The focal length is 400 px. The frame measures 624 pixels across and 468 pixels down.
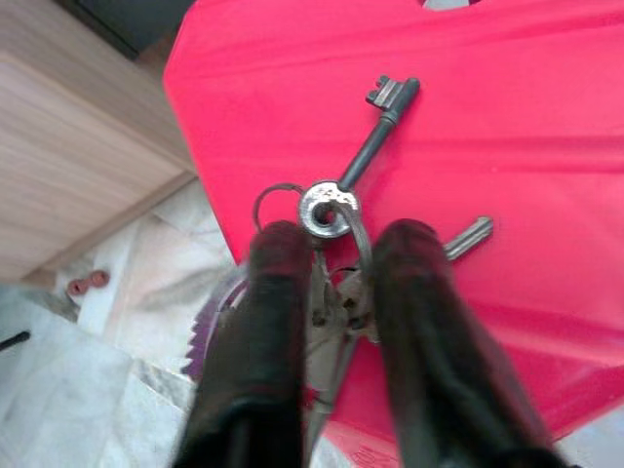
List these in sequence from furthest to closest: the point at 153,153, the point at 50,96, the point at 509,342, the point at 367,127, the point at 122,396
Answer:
the point at 122,396
the point at 153,153
the point at 50,96
the point at 367,127
the point at 509,342

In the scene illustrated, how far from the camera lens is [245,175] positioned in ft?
0.531

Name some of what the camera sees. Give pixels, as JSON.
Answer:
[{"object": "ring", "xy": [336, 249]}]

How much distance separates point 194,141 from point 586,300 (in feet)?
0.539

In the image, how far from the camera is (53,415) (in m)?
0.835

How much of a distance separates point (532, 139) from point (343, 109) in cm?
6.3

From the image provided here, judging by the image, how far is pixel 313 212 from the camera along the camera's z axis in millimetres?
118

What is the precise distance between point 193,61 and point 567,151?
0.179m

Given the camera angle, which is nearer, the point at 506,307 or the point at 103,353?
the point at 506,307

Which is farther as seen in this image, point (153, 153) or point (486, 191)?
point (153, 153)

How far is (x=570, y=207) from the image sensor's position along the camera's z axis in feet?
0.319

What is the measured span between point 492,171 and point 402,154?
0.027m

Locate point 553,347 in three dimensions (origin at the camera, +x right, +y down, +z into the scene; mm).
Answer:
(56, 27, 92)

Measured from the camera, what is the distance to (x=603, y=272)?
90 millimetres

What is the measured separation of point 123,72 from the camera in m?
0.640

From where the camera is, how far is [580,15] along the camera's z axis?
0.363 ft

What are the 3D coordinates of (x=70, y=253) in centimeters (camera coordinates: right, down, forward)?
(-54.4, 4.3, 88.6)

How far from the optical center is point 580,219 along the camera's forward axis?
0.096 meters
